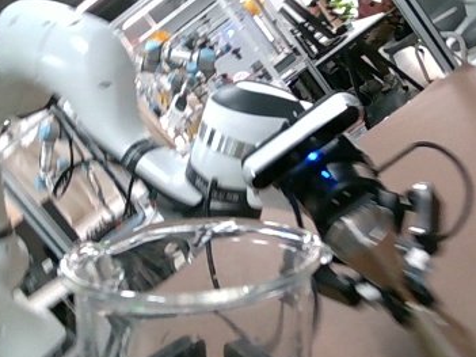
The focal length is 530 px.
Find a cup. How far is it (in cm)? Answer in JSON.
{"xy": [194, 312], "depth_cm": 8.9}
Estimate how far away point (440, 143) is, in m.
1.030
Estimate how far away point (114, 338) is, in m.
0.092
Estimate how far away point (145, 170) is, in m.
0.569
